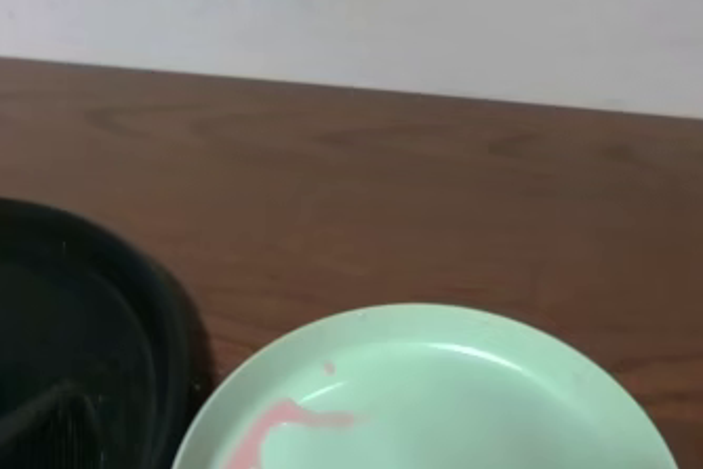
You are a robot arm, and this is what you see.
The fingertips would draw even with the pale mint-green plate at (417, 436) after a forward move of 15 cm.
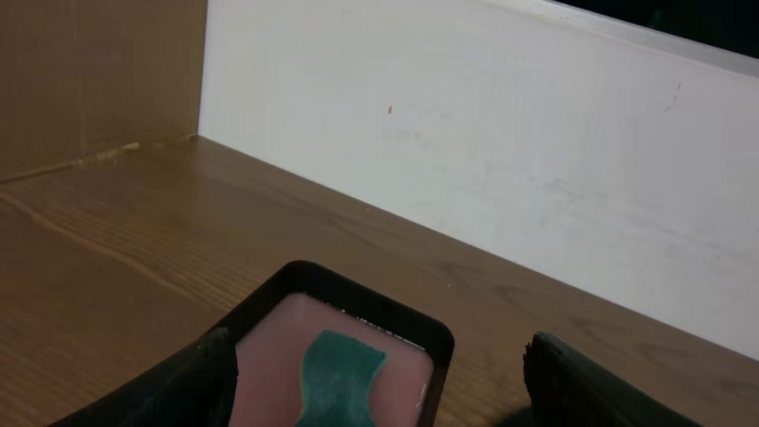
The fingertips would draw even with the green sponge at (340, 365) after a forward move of 16 cm.
